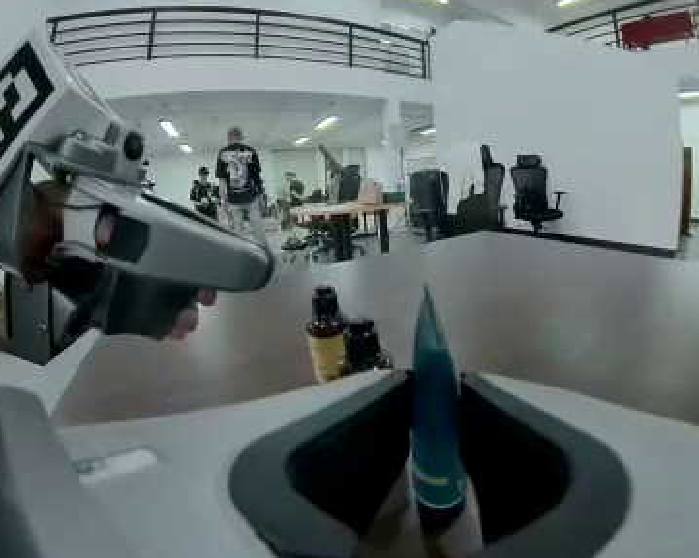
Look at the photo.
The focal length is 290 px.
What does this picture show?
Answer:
A gripper holds a blue tube over a dark table with two dark bottles on it, with another gripper device at the left and people in a large white workspace behind.
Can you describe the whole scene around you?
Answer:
My gripper's dark jaws are holding a blue tube with a flattened, pointed-looking end above a dark brown table, where two dark bottles with black tops stand close together. On the left, another grey gripper device with a black-and-white marker is in view, with someone's fingers showing beneath it. Behind the table is a bright, white-walled workspace with several people, office chairs, a wooden-topped table and a railed upper level.
Could you work out the distance between the spot at [237, 245] and the black cap near [324, 303]? In millimetres, please.
Answer:
71 mm
Depth-wise, the spot at [434, 248] or the spot at [591, 70]: which comes first?
Answer:
the spot at [434, 248]
Where along the depth axis is the spot at [237, 245], counting from the camera? In millimetres, please.
Answer:
158 mm
What's the depth of the black cap near [324, 303] in this frame? In millimetres, please.
Answer:
205 mm
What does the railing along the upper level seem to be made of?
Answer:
Black-painted metal
